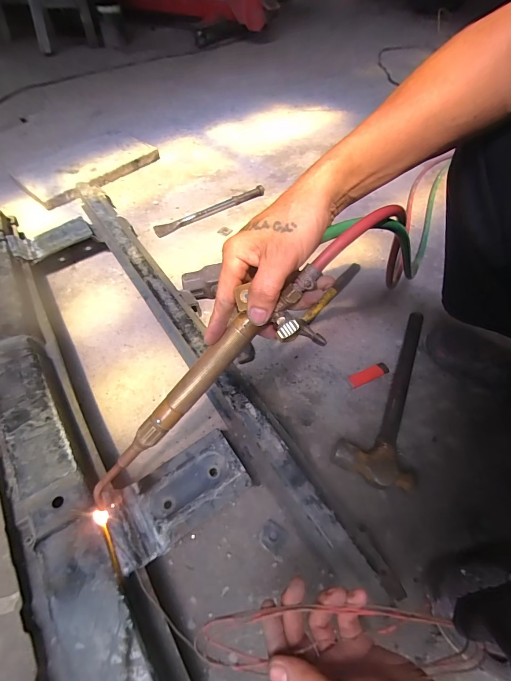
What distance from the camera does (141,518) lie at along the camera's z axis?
425 millimetres

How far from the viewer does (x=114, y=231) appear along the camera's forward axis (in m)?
0.794

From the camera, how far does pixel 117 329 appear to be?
710 mm

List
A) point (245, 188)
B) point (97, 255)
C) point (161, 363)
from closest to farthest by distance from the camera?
point (161, 363) < point (97, 255) < point (245, 188)

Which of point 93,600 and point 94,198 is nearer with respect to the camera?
point 93,600

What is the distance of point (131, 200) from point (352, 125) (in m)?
0.936

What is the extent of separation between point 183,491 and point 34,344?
37.3cm

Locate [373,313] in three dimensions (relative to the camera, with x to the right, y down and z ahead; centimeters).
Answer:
(25.1, -5.8, 71.4)

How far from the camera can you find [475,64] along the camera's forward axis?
26.8 cm

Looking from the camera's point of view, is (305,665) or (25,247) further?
(25,247)

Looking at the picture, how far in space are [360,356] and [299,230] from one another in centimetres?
44.0

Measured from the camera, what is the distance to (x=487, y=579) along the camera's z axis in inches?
15.45

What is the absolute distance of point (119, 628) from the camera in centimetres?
34.6

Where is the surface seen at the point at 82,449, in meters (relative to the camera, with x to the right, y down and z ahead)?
(-0.242, 0.151, 0.462)

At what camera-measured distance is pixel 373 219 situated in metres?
0.306

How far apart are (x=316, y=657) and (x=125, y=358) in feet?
1.779

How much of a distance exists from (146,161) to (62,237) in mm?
525

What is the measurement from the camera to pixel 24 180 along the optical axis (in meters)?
1.070

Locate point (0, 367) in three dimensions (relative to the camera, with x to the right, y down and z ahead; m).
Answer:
(-0.404, 0.043, 0.520)

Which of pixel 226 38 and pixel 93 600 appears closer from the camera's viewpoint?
pixel 93 600

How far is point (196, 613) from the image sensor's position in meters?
0.424

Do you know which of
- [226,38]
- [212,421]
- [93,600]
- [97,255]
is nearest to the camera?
[93,600]

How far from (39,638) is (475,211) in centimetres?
69.0
